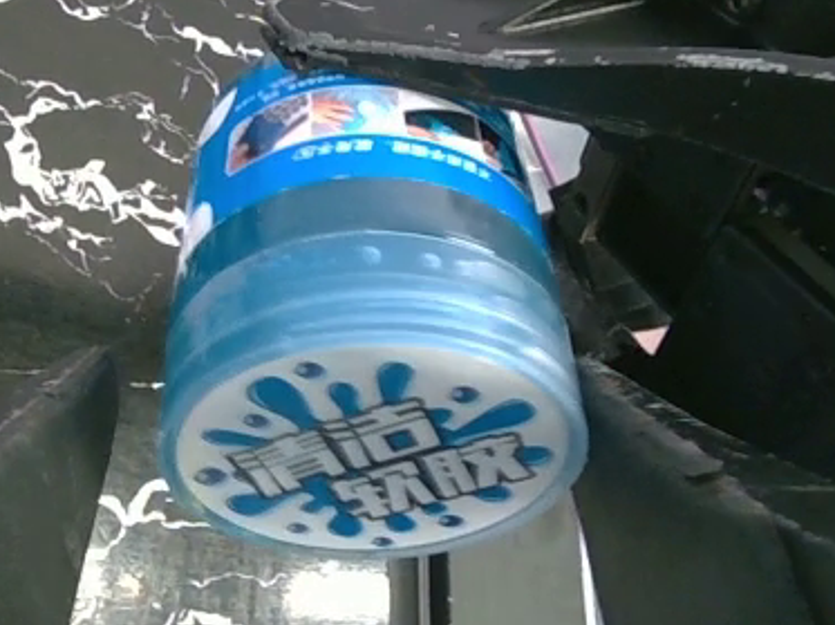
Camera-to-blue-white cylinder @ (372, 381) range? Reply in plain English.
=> Measured from the camera, the blue-white cylinder @ (372, 381) is 11.7 cm away.
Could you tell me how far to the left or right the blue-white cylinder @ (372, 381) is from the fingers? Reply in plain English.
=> The lateral shift required before the jaws line up with the blue-white cylinder @ (372, 381) is 0.5 cm to the right.
